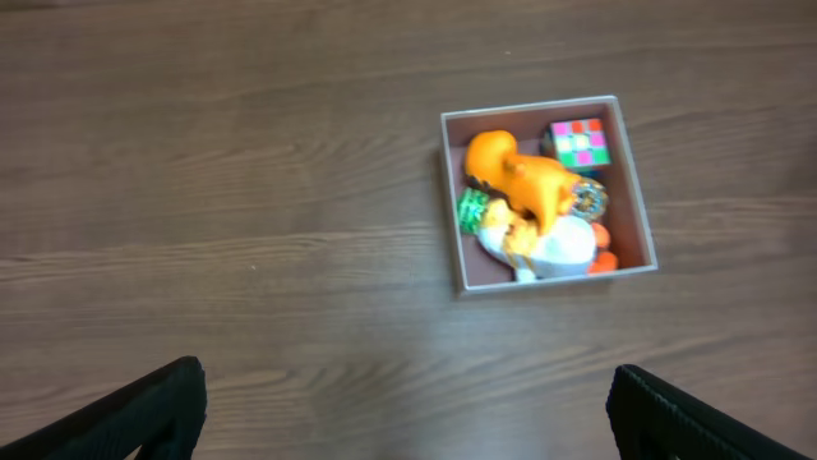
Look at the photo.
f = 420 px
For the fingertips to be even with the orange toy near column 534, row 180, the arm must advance 14 inches.
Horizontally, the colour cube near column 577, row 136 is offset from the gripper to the right.
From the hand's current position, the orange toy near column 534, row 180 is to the right.
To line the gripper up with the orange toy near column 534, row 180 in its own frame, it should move 5 inches to the right and 3 inches down.
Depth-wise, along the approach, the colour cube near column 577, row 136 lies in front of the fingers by 16 inches.
